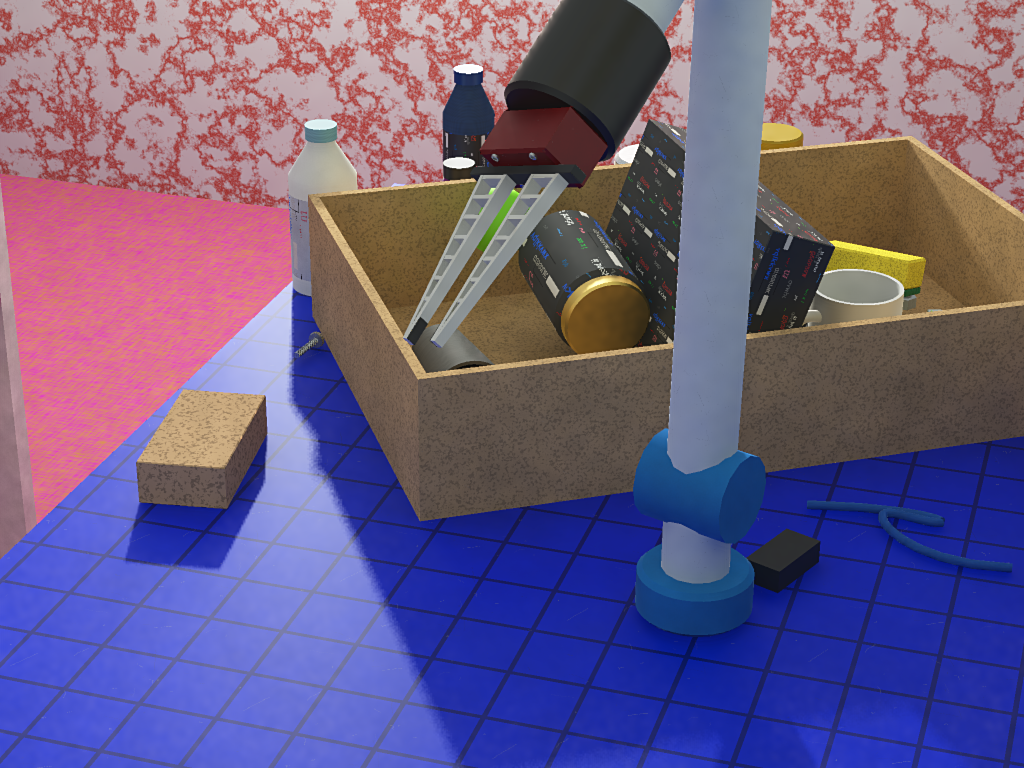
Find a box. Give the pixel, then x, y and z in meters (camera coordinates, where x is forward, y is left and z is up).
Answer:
(202,449), at (1.614, 0.240, -0.051)

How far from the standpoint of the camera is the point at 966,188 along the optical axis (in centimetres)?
192.5

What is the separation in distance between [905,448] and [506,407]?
34.9 cm

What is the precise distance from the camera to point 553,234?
70.85 inches

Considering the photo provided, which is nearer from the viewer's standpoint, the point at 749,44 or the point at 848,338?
the point at 749,44

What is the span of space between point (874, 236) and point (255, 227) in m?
2.662

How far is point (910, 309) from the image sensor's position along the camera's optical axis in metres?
1.948

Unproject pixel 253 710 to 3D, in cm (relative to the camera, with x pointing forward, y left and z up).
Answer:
(136.2, 16.9, -21.3)

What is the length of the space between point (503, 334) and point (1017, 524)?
51.8 centimetres

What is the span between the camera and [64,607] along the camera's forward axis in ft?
4.836

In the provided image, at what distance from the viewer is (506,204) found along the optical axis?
1.821m

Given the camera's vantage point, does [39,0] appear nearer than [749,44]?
No

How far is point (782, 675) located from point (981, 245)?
0.651 meters

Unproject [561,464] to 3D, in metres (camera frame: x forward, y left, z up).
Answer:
(1.603, -0.038, -0.062)

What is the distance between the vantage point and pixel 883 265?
70.57 inches

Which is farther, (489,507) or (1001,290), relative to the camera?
(1001,290)

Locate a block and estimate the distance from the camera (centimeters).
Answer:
[784,559], 150.5 centimeters

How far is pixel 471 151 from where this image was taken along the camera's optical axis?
6.970ft

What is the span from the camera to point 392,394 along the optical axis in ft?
5.345
